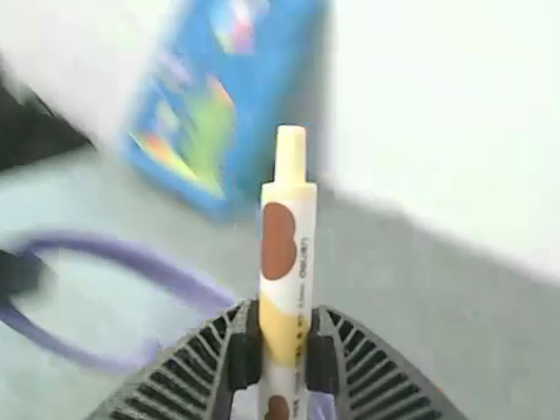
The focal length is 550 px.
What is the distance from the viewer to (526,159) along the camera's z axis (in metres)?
0.489

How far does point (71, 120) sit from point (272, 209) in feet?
3.361

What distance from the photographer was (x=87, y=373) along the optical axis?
0.411 m

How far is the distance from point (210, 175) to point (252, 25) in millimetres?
171

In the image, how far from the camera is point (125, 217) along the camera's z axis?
605mm

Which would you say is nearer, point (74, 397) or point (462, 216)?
point (74, 397)

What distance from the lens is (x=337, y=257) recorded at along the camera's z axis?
1.762 ft

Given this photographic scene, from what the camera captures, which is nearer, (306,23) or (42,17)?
(306,23)

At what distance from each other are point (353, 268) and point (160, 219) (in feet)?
0.716

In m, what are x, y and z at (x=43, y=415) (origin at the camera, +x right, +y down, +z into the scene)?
(-0.155, 0.135, 0.380)

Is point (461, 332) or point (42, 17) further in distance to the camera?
point (42, 17)

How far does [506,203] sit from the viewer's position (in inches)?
20.33

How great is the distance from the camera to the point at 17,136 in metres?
0.980

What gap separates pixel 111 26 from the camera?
860 mm

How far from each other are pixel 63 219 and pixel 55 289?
12.7 cm

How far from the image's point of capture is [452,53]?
0.504 meters

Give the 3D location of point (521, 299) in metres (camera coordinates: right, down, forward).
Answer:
(0.214, 0.079, 0.478)
